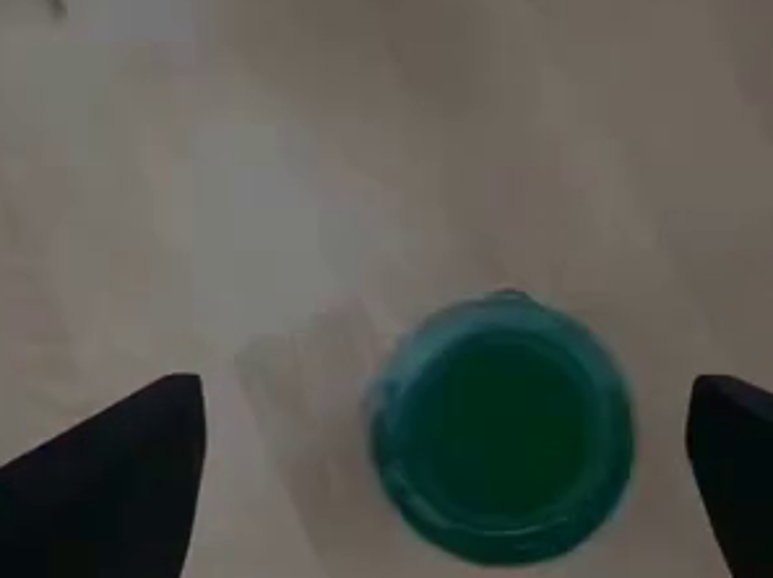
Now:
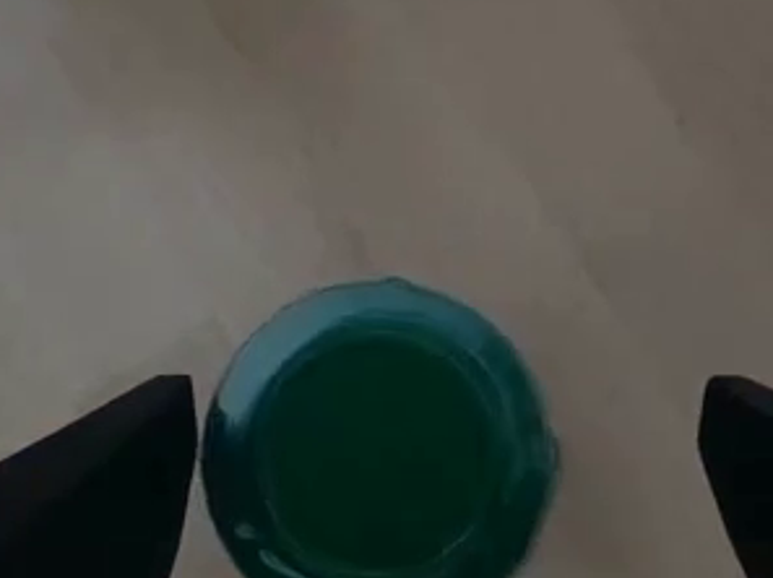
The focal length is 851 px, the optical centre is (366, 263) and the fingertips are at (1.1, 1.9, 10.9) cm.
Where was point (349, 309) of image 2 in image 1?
[485, 319]
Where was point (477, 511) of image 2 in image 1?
[575, 479]
